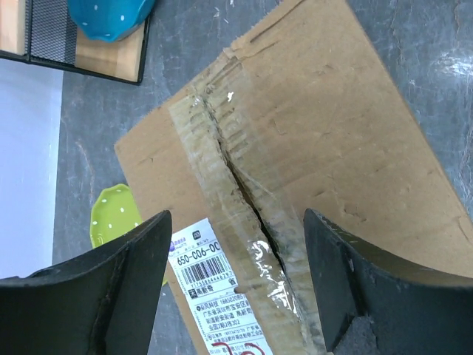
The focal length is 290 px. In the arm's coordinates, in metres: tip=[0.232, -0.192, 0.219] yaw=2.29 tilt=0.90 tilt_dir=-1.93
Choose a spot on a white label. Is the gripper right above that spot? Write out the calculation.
White label: pixel (229, 327)
Where the gripper would land: (256, 207)
Gap right in the picture ~ -0.020 m
Gap up in the picture ~ -0.082 m
Picture right, in the arm's axes = (cos(yaw), sin(yaw)) = (cos(2.29), sin(2.29)) = (-0.659, 0.752)
Picture up, in the arm's axes = (-sin(yaw), cos(yaw)) = (-0.752, -0.659)
Move = gap right * picture right + gap up * picture up = -0.020 * (-0.659, 0.752) + (-0.082) * (-0.752, -0.659) = (0.075, 0.039) m
Target = tip + move = (0.232, -0.192) + (0.075, 0.039) = (0.307, -0.153) m
Length of the move = sqrt(0.075**2 + 0.039**2) = 0.085 m
Lined up (within 0.02 m)? 0.085 >= 0.02, so no
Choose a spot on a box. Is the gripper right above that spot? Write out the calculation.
Box: pixel (296, 122)
Where the gripper would land: (256, 207)
Gap right in the picture ~ 0.024 m
Gap up in the picture ~ 0.047 m
Picture right, in the arm's axes = (cos(yaw), sin(yaw)) = (cos(2.29), sin(2.29)) = (-0.659, 0.752)
Picture up, in the arm's axes = (-sin(yaw), cos(yaw)) = (-0.752, -0.659)
Move = gap right * picture right + gap up * picture up = 0.024 * (-0.659, 0.752) + 0.047 * (-0.752, -0.659) = (-0.051, -0.013) m
Target = tip + move = (0.232, -0.192) + (-0.051, -0.013) = (0.181, -0.205) m
Length of the move = sqrt((-0.051)**2 + (-0.013)**2) = 0.053 m
Lined up (within 0.02 m)? 0.053 >= 0.02, so no
